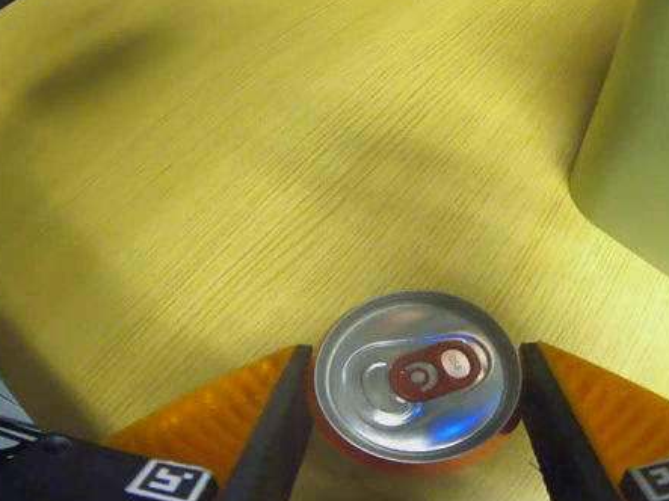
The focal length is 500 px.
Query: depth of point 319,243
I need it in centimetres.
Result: approx. 25.7 centimetres
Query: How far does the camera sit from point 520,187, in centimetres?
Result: approx. 25.6 centimetres
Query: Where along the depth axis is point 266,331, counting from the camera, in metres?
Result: approx. 0.237 metres
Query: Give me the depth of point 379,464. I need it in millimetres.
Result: approx. 114 millimetres
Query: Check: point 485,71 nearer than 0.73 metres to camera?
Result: yes
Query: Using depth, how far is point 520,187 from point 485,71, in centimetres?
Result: approx. 11.4 centimetres
